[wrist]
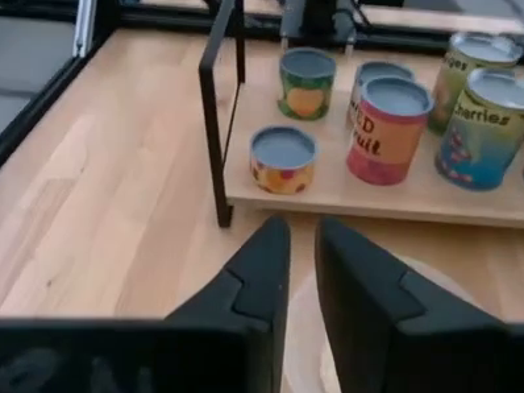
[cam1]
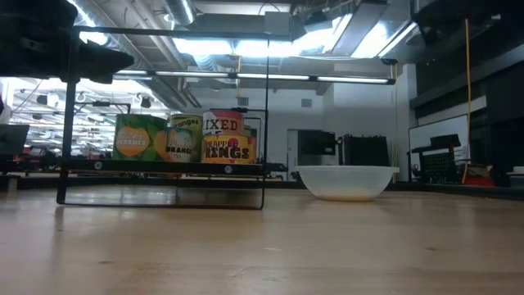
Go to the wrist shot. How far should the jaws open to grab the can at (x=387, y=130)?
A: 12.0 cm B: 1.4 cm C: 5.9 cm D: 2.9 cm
C
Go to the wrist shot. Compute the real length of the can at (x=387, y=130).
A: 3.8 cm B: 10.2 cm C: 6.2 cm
B
